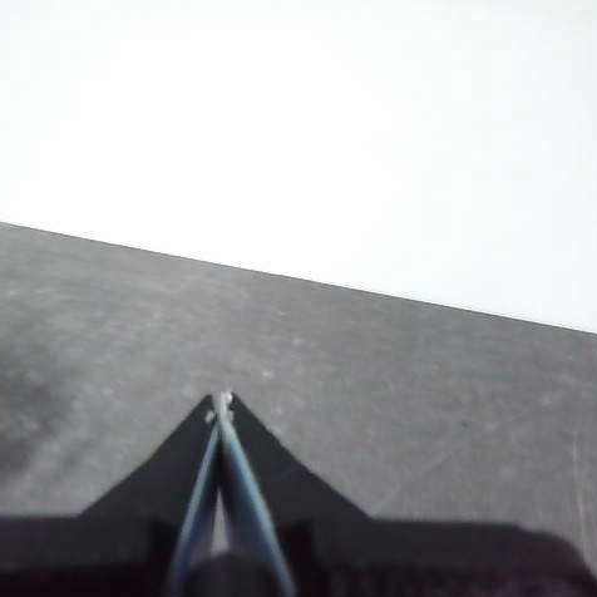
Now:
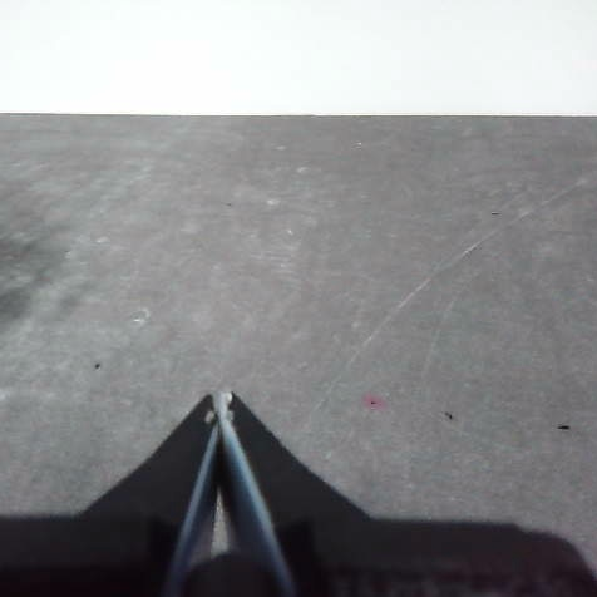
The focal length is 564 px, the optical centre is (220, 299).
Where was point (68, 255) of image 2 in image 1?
[74, 404]
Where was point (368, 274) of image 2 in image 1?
[344, 474]
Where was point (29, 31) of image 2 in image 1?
[72, 167]
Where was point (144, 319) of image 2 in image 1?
hidden
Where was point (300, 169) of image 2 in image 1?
[295, 341]
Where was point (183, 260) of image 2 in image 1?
hidden
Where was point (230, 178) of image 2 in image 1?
[231, 340]
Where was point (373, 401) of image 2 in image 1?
out of view
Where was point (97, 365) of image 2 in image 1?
hidden
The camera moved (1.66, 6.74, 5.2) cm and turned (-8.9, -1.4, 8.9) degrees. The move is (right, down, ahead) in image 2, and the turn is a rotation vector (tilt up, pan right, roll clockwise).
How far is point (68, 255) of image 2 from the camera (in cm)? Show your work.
Match in image 1: (74, 404)
Lens distortion: small
With the camera's turn undone = (74, 404) rotated by (8.9, 1.4, -8.9) degrees = (102, 335)
Shift in y = 335 - 255 = 80 px
Pixels from centre = 335 - 299 = 36 px
Depth = (focal length * move down - pixels from centre * move ahead) / shift = (564 * 6.74 - 36 * 5.2) / 80 = (3801.36 - 187.2) / 80 = 3614.16 / 80 = 45.2 cm
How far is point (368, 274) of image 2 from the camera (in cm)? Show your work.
Match in image 1: (344, 474)
Lens distortion: small
With the camera's turn undone = (344, 474) rotated by (8.9, 1.4, -8.9) degrees = (373, 361)
Shift in y = 361 - 274 = 87 px
Pixels from centre = 361 - 299 = 62 px
Depth = (focal length * move down - pixels from centre * move ahead) / shift = (564 * 6.74 - 62 * 5.2) / 87 = (3801.36 - 322.4) / 87 = 3478.96 / 87 = 40.0 cm
